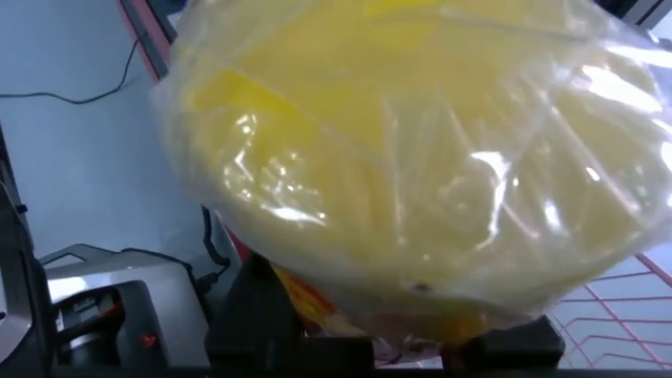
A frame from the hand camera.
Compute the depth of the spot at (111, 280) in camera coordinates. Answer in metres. 0.791
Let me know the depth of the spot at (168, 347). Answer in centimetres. 75.9
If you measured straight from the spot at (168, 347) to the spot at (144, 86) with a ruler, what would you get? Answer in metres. 1.033
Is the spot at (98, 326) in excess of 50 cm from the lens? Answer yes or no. Yes
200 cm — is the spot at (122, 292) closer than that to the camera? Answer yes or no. Yes
